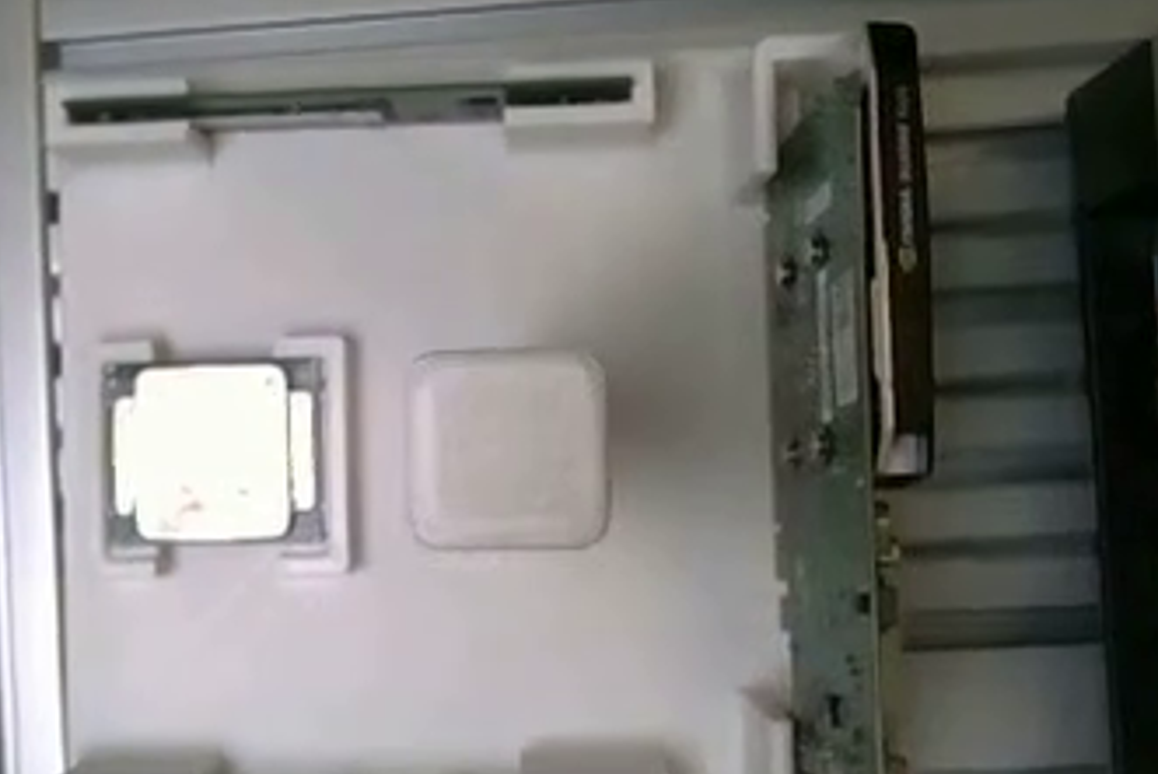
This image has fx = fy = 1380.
The real width of the white square block located at (509, 425) is roughly 1.1 in.
